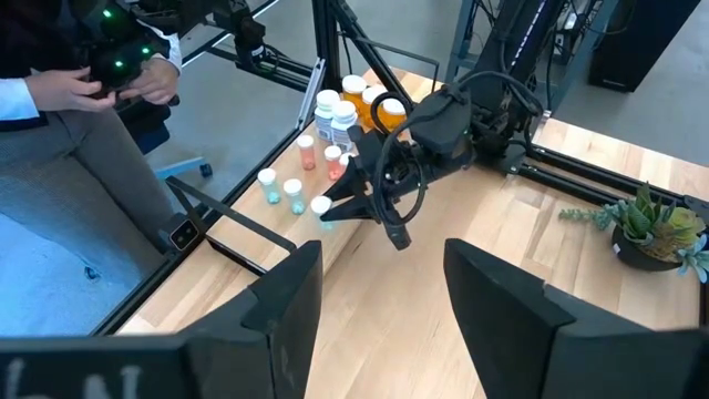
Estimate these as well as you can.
- Give me the range from the camera to pixel (528, 216).
A. 14 inches
B. 8 inches
C. 24 inches
- C
- Pixel (101, 333) is less than 30 inches from camera, true?
A. No
B. Yes
- B
- Camera-to-pixel (254, 79) range?
A. 90 inches
B. 199 inches
C. 295 inches
D. 134 inches
- A
- For the log: distance between pixel (164, 111) and pixel (68, 133)?
A. 23 inches
B. 15 inches
C. 11 inches
D. 33 inches
- A
- Find the depth of pixel (47, 326).
A. 53 inches
B. 26 inches
- A
- So how far away from us is pixel (164, 111) in this picture?
A. 106 inches
B. 49 inches
- B
- Depth to pixel (68, 133), please.
A. 3 inches
B. 13 inches
C. 28 inches
D. 6 inches
- C
